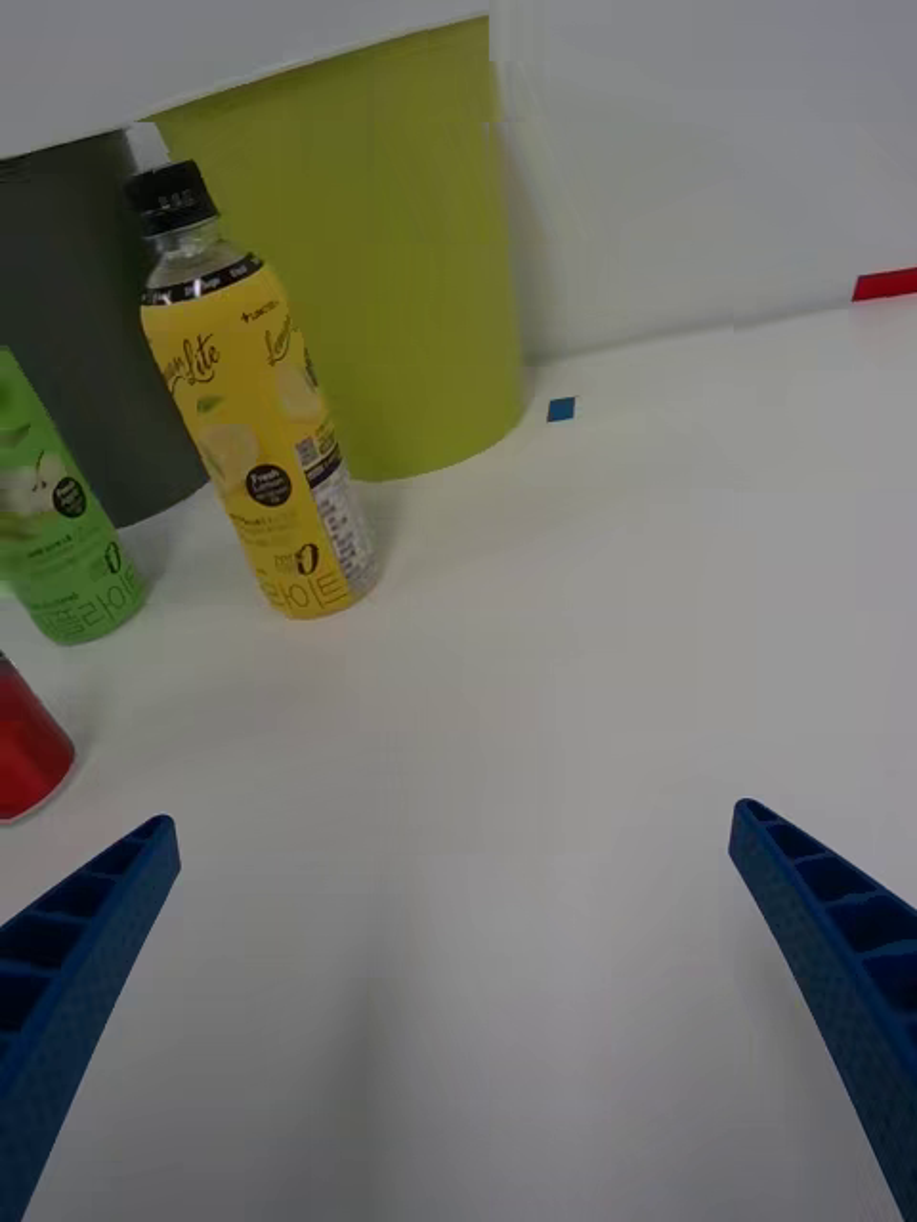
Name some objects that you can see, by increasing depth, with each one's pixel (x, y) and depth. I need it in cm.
- yellow lemon drink bottle: [220, 331]; 30.2 cm
- yellow-green bin: [371, 182]; 38.5 cm
- green drink bottle: [62, 554]; 39.5 cm

